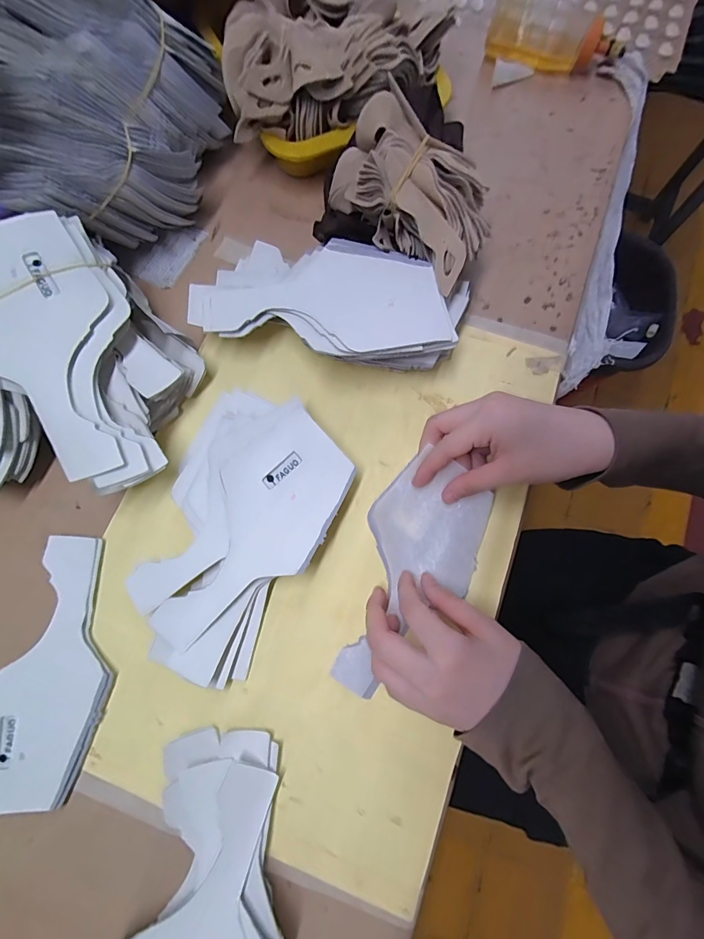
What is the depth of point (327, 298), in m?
0.323
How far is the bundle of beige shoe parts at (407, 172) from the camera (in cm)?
33.7
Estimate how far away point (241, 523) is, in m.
0.299
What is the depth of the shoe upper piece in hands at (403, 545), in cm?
31.2
